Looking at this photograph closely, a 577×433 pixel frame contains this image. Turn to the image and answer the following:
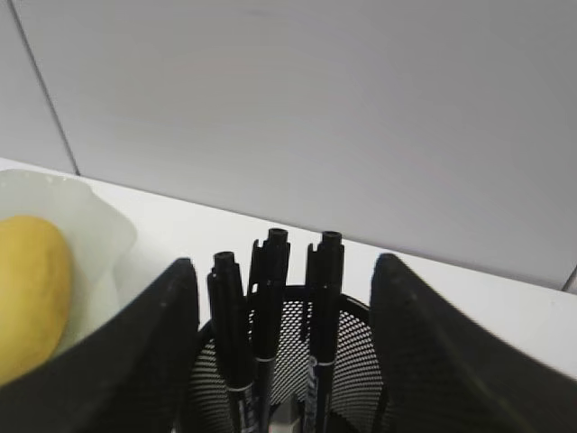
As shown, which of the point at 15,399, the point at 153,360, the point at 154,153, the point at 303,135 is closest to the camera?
the point at 15,399

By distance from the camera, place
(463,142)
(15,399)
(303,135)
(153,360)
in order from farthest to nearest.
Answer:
(303,135) → (463,142) → (153,360) → (15,399)

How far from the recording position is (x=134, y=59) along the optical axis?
0.920 ft

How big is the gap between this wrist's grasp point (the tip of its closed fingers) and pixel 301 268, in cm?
16.8

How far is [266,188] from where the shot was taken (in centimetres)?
31.6

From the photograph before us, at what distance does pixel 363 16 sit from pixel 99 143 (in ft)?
0.713

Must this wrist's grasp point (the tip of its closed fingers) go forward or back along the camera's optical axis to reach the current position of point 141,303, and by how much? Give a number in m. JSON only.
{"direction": "back", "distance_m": 0.030}

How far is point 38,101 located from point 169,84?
0.381 feet

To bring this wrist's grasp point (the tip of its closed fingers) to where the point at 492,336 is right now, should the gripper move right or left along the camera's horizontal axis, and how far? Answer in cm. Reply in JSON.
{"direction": "right", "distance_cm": 3.8}

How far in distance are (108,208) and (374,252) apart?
17.4 centimetres

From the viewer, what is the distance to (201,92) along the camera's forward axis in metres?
0.280

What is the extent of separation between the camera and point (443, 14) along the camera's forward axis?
0.211 meters

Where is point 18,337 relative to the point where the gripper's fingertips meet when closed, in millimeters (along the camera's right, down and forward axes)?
(-125, 39, 86)

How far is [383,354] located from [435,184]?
17.7cm

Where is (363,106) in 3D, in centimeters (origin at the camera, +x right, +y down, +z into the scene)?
(4.2, -5.3, 25.2)

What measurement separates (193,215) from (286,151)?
0.086m

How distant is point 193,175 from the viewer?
326 mm

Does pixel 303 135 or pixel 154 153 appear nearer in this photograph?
pixel 303 135

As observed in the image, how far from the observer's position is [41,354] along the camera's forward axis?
0.706 feet

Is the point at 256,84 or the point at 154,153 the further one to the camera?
the point at 154,153

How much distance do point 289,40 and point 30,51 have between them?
0.186m

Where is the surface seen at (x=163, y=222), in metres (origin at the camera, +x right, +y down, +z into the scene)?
(-0.089, 0.016, 0.313)

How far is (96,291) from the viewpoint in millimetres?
256

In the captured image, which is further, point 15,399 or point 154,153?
point 154,153

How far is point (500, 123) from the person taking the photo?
0.766 ft

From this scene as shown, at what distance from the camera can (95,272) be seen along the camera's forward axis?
264 millimetres

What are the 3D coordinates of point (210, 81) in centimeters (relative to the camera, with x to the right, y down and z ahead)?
(-4.9, -7.3, 27.4)
